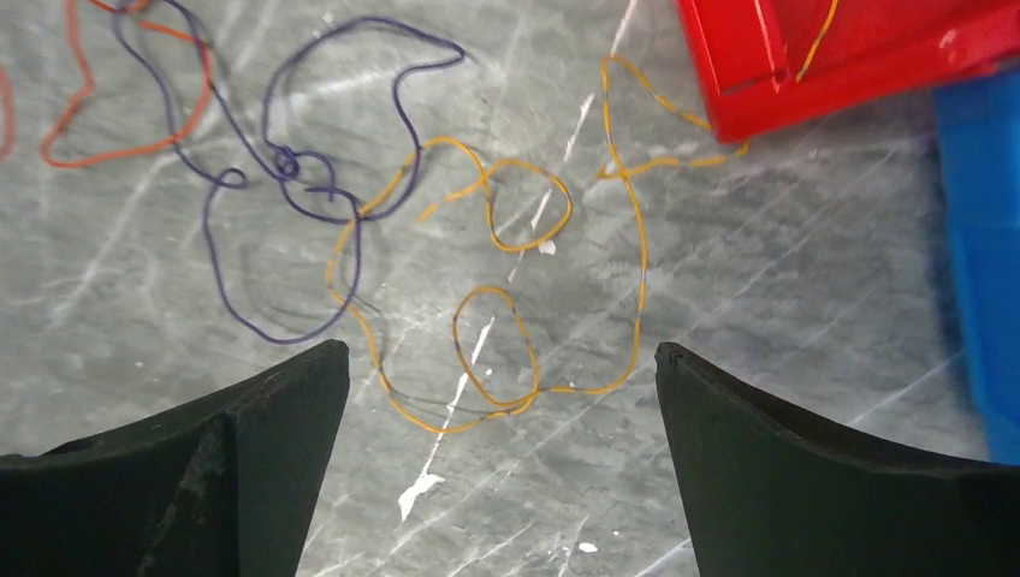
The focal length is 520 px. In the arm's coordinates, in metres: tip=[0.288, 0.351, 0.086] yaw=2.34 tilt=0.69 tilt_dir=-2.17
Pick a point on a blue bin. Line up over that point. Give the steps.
Blue bin: at (976, 102)
Where the gripper would land: (535, 297)
Error right in the picture ≈ 0.132 m
Error up in the picture ≈ 0.070 m
Picture right, in the arm's axes = (cos(yaw), sin(yaw)) = (cos(2.34), sin(2.34)) = (-0.696, 0.718)
Picture up, in the arm's axes = (-sin(yaw), cos(yaw)) = (-0.718, -0.696)
Move = error right · picture right + error up · picture up = 0.132 · (-0.696, 0.718) + 0.070 · (-0.718, -0.696) = (-0.142, 0.046) m
New position = tip + move = (0.288, 0.351) + (-0.142, 0.046) = (0.146, 0.397) m
Length of the move = √((-0.142)² + 0.046²) = 0.149 m
Already lined up (within 0.02 m)? 0.149 ≥ 0.02, so no
